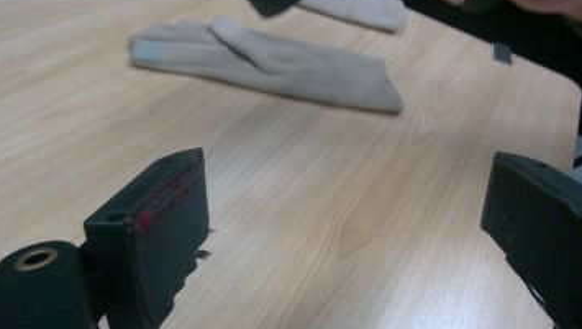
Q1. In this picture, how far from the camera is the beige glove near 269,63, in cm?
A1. Along the camera's viewing axis, the beige glove near 269,63 is 32 cm out.

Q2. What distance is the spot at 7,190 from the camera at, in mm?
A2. The estimated depth of the spot at 7,190 from the camera is 221 mm.

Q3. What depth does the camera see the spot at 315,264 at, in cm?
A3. The spot at 315,264 sits 21 cm from the camera.

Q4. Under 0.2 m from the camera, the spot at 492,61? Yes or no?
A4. no

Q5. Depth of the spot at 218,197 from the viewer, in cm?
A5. Along the camera's viewing axis, the spot at 218,197 is 24 cm out.

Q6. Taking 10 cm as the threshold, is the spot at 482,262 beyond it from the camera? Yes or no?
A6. yes

